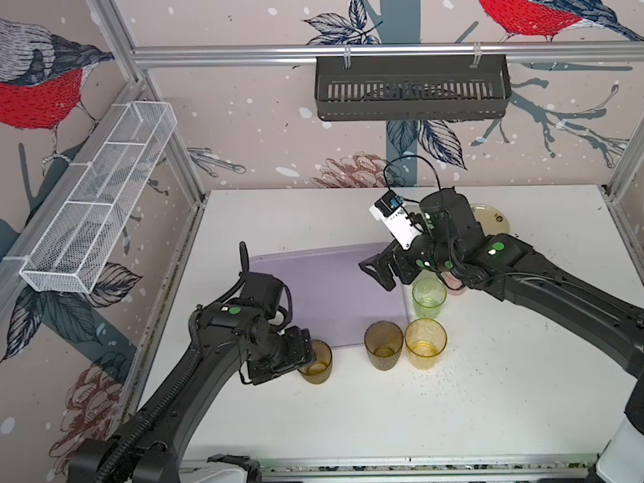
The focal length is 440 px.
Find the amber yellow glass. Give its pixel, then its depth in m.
(425, 339), 0.930 m
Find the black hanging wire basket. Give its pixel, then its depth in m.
(410, 90), 1.059 m
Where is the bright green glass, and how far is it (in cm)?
(428, 296), 98.9 cm
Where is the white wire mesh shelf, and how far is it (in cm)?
(97, 195), 79.7 cm
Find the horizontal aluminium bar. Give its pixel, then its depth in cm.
(311, 54), 93.2 cm
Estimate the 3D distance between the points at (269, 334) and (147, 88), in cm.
66.1
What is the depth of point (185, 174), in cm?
119.1
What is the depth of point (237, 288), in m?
0.683
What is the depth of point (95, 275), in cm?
68.7
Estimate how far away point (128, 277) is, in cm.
96.1
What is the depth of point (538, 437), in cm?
82.4
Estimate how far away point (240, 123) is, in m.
1.097
